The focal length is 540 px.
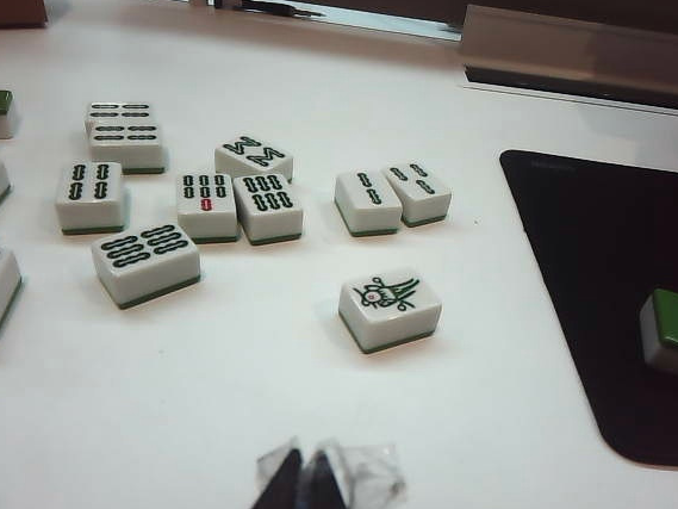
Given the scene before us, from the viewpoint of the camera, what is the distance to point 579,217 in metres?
0.392

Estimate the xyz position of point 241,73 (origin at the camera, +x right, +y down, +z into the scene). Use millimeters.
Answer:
(-97, -180, 544)

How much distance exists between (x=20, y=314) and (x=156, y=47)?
392mm

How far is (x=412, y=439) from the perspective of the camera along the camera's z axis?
0.235 m

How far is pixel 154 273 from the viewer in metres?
0.277

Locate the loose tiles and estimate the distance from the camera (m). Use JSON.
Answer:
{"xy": [387, 308], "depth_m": 0.265}

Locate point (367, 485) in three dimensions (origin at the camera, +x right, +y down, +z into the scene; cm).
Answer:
(1.1, 9.2, 21.6)

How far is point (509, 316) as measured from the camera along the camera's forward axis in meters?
0.302

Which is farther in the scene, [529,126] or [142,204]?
[529,126]

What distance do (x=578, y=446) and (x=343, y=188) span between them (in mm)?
204

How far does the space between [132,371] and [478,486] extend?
0.520 ft

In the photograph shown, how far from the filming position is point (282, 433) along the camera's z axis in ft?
0.758

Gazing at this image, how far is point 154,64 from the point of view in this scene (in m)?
0.536

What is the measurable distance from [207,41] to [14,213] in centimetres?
35.3

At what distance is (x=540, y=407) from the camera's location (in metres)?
0.255

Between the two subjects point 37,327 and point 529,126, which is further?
point 529,126

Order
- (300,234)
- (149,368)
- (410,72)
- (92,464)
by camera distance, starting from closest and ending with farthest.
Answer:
(92,464) → (149,368) → (300,234) → (410,72)

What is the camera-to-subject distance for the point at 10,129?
0.397m
